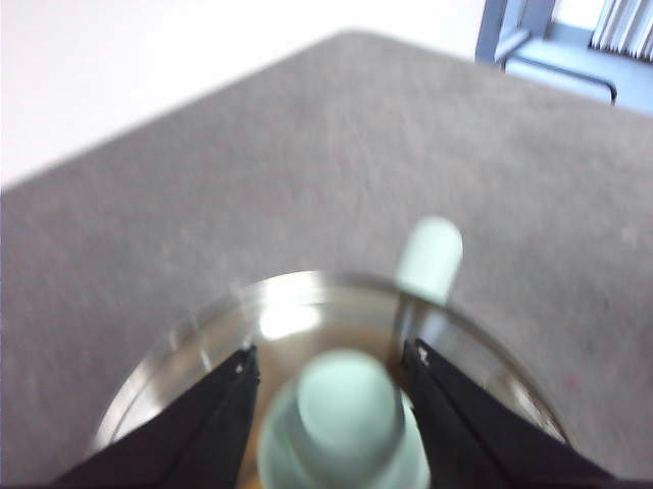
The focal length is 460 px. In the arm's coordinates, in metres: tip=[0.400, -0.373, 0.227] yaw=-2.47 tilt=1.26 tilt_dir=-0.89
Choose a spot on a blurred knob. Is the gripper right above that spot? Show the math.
Blurred knob: at (342, 418)
Where the gripper would land: (338, 367)
Offset right in the picture ~ 0.001 m
Offset up in the picture ~ -0.013 m
Picture right, in the arm's axes = (cos(yaw), sin(yaw)) = (cos(-2.47), sin(-2.47)) = (-0.783, -0.622)
Picture up, in the arm's axes = (-sin(yaw), cos(yaw)) = (0.622, -0.783)
Move = offset right * picture right + offset up * picture up = 0.001 * (-0.783, -0.622) + (-0.013) * (0.622, -0.783) = (-0.009, 0.010) m
Target = tip + move = (0.400, -0.373) + (-0.009, 0.010) = (0.391, -0.363) m
Length of the move = sqrt((-0.009)**2 + 0.010**2) = 0.013 m
Lined up (within 0.02 m)? 0.013 < 0.02, so yes
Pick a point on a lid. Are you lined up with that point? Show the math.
Lid: at (205, 337)
Where the gripper would land: (338, 367)
Offset right in the picture ~ -0.053 m
Offset up in the picture ~ 0.044 m
Picture right, in the arm's axes = (cos(yaw), sin(yaw)) = (cos(-2.47), sin(-2.47)) = (-0.783, -0.622)
Picture up, in the arm's axes = (-sin(yaw), cos(yaw)) = (0.622, -0.783)
Move = offset right * picture right + offset up * picture up = -0.053 * (-0.783, -0.622) + 0.044 * (0.622, -0.783) = (0.069, -0.001) m
Target = tip + move = (0.400, -0.373) + (0.069, -0.001) = (0.469, -0.374) m
Length of the move = sqrt(0.069**2 + (-0.001)**2) = 0.069 m
Lined up (within 0.02 m)? 0.069 >= 0.02, so no
